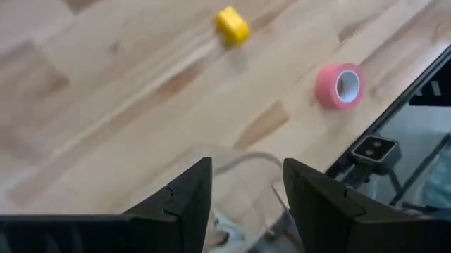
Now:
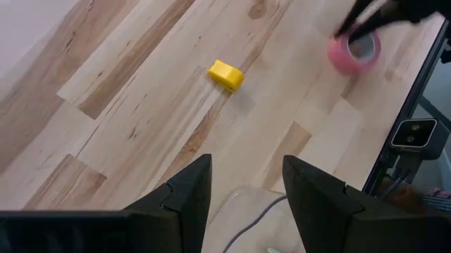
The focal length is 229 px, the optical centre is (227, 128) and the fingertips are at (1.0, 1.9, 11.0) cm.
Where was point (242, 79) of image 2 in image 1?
[246, 37]
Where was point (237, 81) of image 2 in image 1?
[243, 37]
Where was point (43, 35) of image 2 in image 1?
out of view
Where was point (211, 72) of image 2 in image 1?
[221, 16]
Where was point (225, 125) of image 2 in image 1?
[213, 77]
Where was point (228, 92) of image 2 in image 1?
[227, 46]
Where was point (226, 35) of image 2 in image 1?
out of view
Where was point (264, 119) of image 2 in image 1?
[252, 87]
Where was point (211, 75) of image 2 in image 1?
[219, 21]
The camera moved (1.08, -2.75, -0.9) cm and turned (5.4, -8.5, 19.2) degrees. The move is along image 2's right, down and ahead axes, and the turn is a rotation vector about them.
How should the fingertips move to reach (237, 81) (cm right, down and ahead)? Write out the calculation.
Same point in image 1: (243, 37)
Lens distortion: small
With the camera's turn undone = (243, 37) rotated by (-5.4, 8.5, -19.2) degrees = (249, 54)
Disparity in y = 54 - 81 = -27 px
Pixels from centre = 54 - 128 = -74 px
Depth = (focal length * move down - pixels from centre * move ahead) / disparity = (229 * (-2.75) - (-74) * (-0.9)) / (-27) = (-629.75 - 66.6) / (-27) = -696.35 / (-27) = 25.8 cm
Right of the camera = (x - centre x) * depth / focal length = (237 - 227) * 25.8 / 229 = 1.1 cm
Down from the camera = (y - centre y) * depth / focal length = (81 - 128) * 25.8 / 229 = -5.3 cm
Offset = (right, down, depth) - fingertips = (1.1, -5.3, 25.8) - (1.0, 1.9, 11.0) = (0.1, -7.2, 14.8) cm
Between the fingers? no
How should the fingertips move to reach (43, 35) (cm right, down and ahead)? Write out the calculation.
Same point in image 1: out of view, so can't triangulate
Depth by eye ≈ 22.5 cm
Right of the camera ≈ -18.3 cm
Down from the camera ≈ -9.3 cm
Offset = (right, down, depth) - fingertips = (-18.3, -9.3, 22.5) - (1.0, 1.9, 11.0) = (-19.3, -11.2, 11.5) cm
Between the fingers? no
